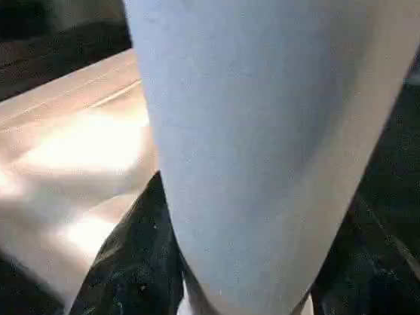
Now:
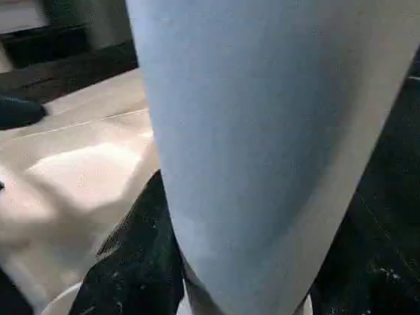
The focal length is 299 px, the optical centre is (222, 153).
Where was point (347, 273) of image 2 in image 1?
on the gripper
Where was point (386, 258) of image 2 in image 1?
on the gripper
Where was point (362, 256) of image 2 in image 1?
on the gripper
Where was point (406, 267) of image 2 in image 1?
on the gripper
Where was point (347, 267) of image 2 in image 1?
on the gripper
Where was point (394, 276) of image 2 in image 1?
on the gripper
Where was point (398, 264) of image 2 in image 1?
on the gripper
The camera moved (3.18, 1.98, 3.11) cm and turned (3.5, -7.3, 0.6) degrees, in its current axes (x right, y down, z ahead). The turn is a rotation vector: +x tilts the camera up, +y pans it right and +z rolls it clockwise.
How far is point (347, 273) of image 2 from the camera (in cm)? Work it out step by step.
Same point in image 1: it moves with the camera, so can't triangulate
Depth ≈ 7.2 cm
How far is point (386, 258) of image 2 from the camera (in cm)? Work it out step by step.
Same point in image 1: it moves with the camera, so can't triangulate
Depth ≈ 6.4 cm
